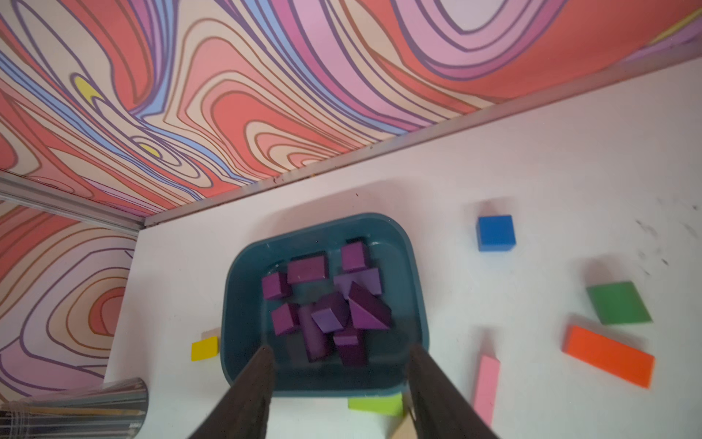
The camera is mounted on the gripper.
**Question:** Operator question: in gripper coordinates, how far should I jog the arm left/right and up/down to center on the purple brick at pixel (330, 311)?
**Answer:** 1.2 centimeters to the left, then 12.7 centimeters down.

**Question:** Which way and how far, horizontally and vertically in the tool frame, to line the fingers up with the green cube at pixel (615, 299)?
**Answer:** 22.9 centimeters to the right, then 5.9 centimeters down.

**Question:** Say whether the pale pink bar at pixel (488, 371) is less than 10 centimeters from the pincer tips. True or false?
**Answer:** False.

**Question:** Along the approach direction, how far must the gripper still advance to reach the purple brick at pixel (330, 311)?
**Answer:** Approximately 14.6 centimeters.

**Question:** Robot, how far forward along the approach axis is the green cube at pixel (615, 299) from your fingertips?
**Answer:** Approximately 9.4 centimeters.

